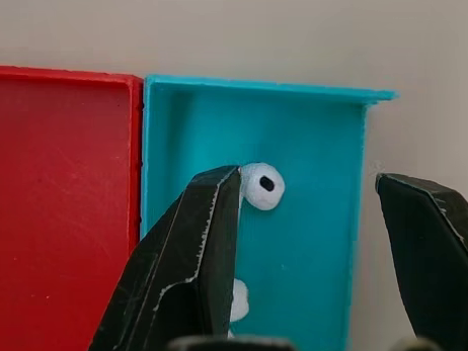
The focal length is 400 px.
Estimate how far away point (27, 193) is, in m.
0.131
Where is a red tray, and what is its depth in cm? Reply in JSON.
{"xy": [52, 147], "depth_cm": 12.9}
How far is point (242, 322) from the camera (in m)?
0.144
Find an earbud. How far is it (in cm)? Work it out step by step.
Position in the image: (261, 182)
Endpoints: (262, 163), (262, 209)
Span in pixels = 209 - 163 = 46 px
True span: about 1.6 cm
Depth = focal length * true span / span in pixels = 400 * 1.6 / 46 = 13.9 cm
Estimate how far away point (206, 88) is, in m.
0.127
